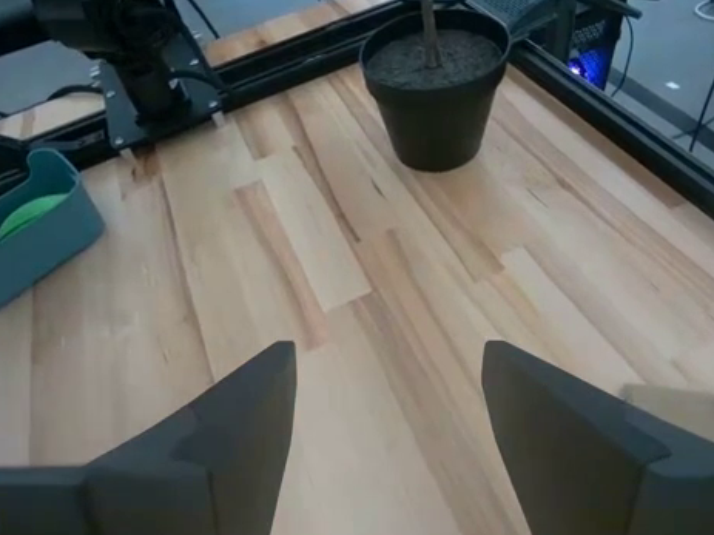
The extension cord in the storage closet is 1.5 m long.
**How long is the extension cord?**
1.5 m

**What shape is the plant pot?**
It is round and tapers toward the bottom.

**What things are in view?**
Gripper fingers, wooden tabletop, potted plant, teal container, black frame, cables

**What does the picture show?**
A gripper's two dark fingers reach over a wooden tabletop with a black plant pot and a teal container near its edges.

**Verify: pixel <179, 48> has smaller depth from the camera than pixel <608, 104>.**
No

